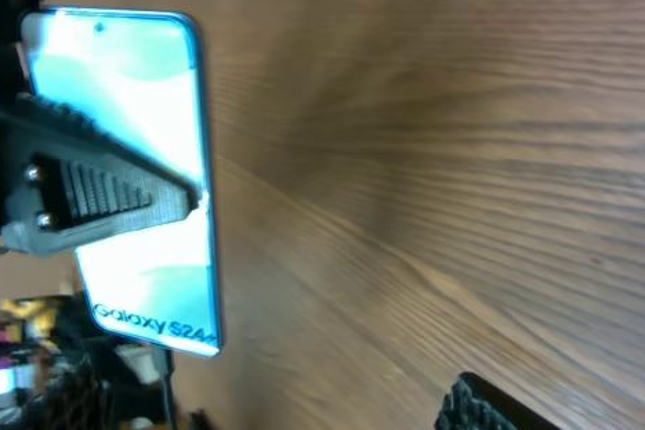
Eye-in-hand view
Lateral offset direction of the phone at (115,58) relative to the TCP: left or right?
Left
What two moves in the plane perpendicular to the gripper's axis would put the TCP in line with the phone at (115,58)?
Left by 0.062 m, up by 0.060 m
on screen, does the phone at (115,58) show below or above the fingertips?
Above
